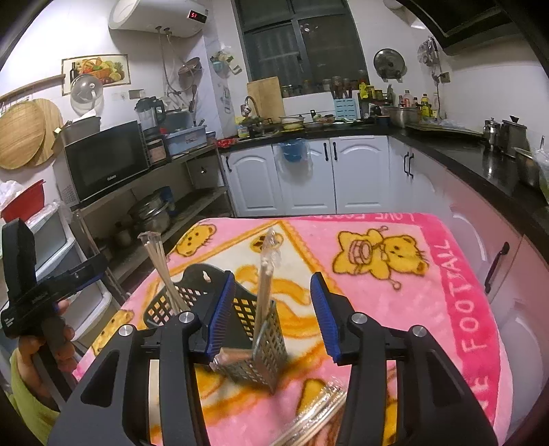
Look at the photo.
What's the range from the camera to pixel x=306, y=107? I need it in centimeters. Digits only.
169.8

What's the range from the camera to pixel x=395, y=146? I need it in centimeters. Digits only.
106.0

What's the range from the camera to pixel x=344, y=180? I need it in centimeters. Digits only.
142.2

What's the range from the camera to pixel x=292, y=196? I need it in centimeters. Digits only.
161.5

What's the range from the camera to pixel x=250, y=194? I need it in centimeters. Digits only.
170.4

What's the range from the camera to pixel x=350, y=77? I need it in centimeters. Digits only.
148.1

